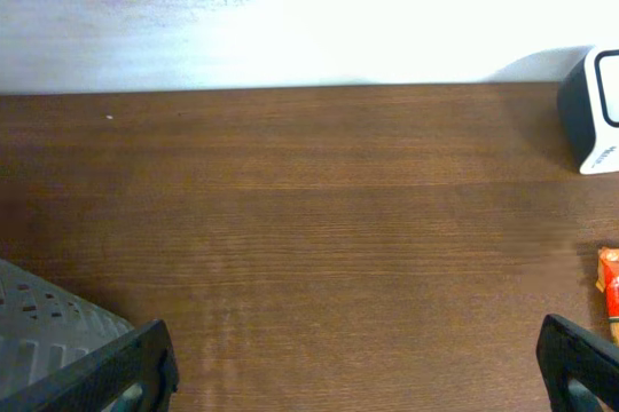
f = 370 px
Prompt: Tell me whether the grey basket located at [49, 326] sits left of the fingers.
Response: yep

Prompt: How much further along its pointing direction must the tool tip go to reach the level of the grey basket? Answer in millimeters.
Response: About 93 millimeters, forward only.

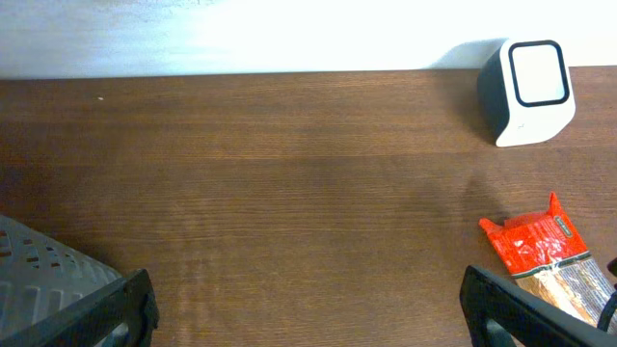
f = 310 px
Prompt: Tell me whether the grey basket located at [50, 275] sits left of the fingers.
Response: yep

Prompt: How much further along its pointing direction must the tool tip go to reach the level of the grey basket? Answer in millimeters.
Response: About 93 millimeters, forward only.

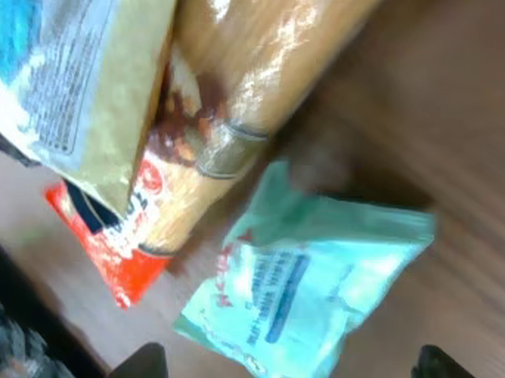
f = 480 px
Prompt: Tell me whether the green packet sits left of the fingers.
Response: nope

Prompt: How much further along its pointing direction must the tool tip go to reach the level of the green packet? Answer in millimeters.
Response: About 80 millimeters, forward only.

